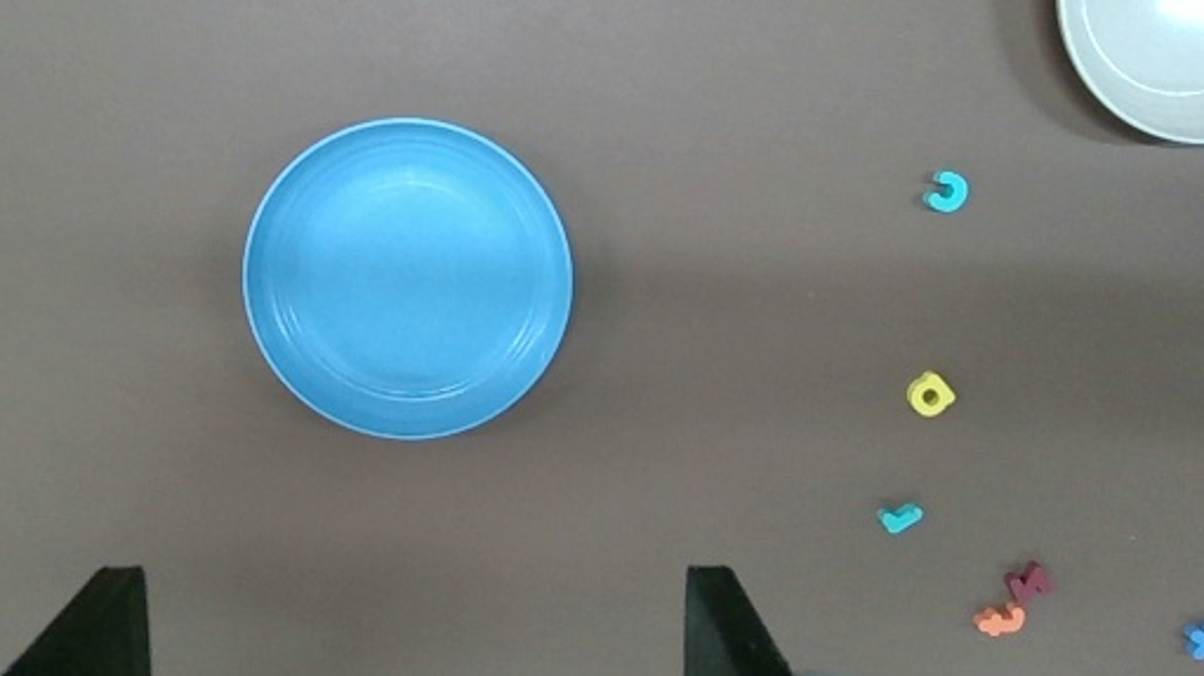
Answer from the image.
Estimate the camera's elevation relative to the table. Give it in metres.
It's 0.563 meters up.
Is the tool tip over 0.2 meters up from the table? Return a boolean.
True.
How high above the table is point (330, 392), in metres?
It's 0.015 meters up.
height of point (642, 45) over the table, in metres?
Its height is 0.000 meters.
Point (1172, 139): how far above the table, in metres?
It's 0.016 meters up.
